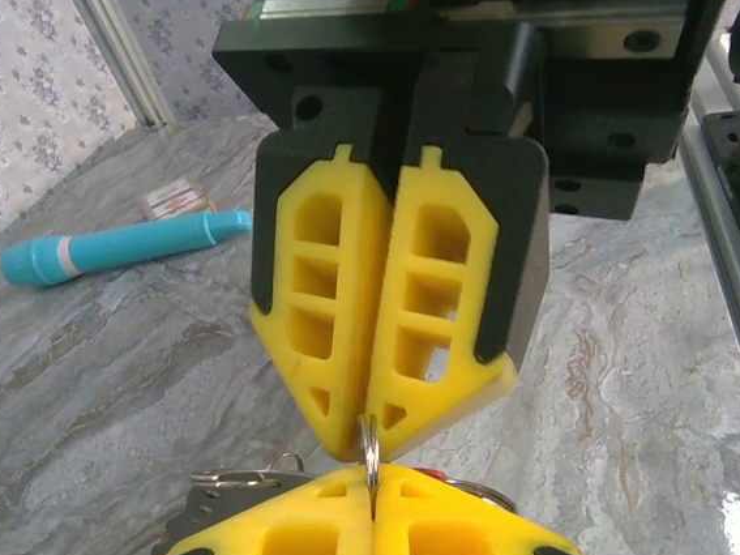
> Operator check: the teal pen-like stick left or right of TCP?
left
> How far must the end effector move forward until its tips are level with the teal pen-like stick in mm?
370mm
